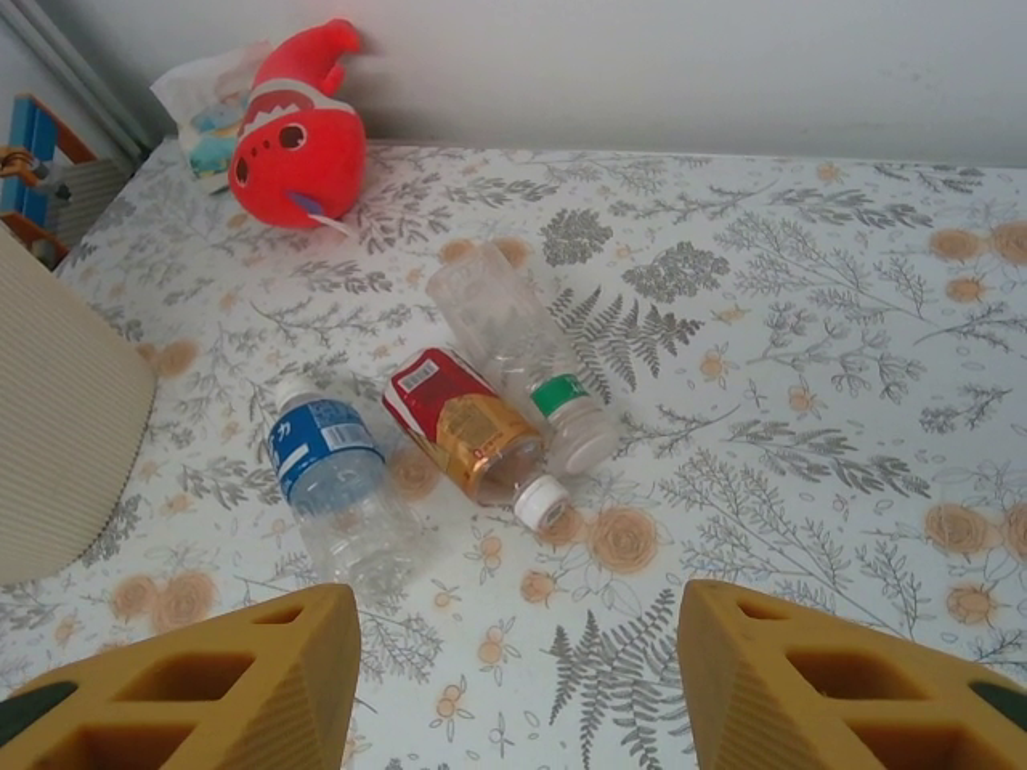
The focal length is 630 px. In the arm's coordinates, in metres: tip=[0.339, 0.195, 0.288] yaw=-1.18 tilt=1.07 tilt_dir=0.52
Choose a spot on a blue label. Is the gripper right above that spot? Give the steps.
Blue label: pixel (323, 429)
Going straight down, the gripper lands at: (648, 747)
Gap right in the picture ≈ -0.170 m
Gap up in the picture ≈ 0.170 m
Picture right, in the arm's axes = (cos(yaw), sin(yaw)) = (cos(-1.18), sin(-1.18)) = (0.381, -0.925)
Picture up, in the arm's axes = (-sin(yaw), cos(yaw)) = (0.925, 0.381)
Move = gap right × picture right + gap up × picture up = -0.170 × (0.381, -0.925) + 0.170 × (0.925, 0.381) = (0.092, 0.222) m
New position = tip + move = (0.339, 0.195) + (0.092, 0.222) = (0.431, 0.417) m
Distance to move = √(0.092² + 0.222²) = 0.240 m
Lined up (within 0.02 m)? 0.240 ≥ 0.02, so no
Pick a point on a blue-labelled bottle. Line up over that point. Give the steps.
Blue-labelled bottle: pixel (358, 530)
Going straight down, the gripper lands at: (648, 747)
Gap right in the picture ≈ -0.158 m
Gap up in the picture ≈ 0.118 m
Picture right, in the arm's axes = (cos(yaw), sin(yaw)) = (cos(-1.18), sin(-1.18)) = (0.381, -0.925)
Picture up, in the arm's axes = (-sin(yaw), cos(yaw)) = (0.925, 0.381)
Move = gap right × picture right + gap up × picture up = -0.158 × (0.381, -0.925) + 0.118 × (0.925, 0.381) = (0.049, 0.191) m
New position = tip + move = (0.339, 0.195) + (0.049, 0.191) = (0.388, 0.386) m
Distance to move = √(0.049² + 0.191²) = 0.197 m
Lined up already (within 0.02 m)? 0.197 ≥ 0.02, so no
